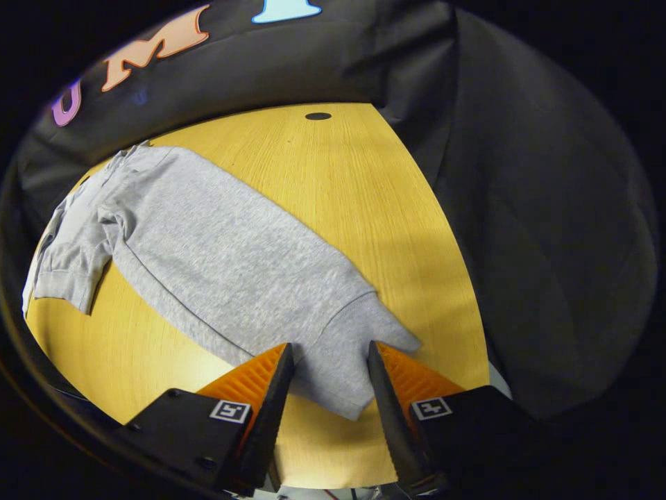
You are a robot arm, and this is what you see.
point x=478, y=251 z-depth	55.5 centimetres.
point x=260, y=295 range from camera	16.7 centimetres.
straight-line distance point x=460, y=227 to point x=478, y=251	10.8 centimetres.
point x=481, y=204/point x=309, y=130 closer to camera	Point x=309, y=130.
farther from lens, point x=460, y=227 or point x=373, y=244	Point x=460, y=227.
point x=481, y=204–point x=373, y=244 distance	49.7 centimetres.
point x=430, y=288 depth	17.5 centimetres.
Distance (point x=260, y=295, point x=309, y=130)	34.2 centimetres.
